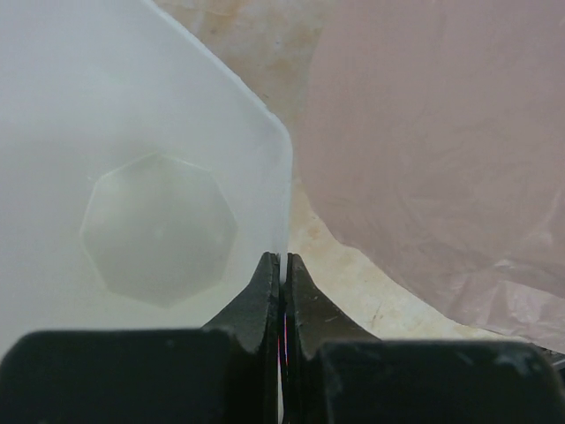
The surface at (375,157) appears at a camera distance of 16 in.
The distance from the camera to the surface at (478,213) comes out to 15 in.
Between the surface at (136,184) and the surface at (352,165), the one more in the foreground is the surface at (136,184).
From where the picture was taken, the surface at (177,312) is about 14 in away.
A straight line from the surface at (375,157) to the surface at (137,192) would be 10 in long.
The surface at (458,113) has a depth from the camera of 15 in.
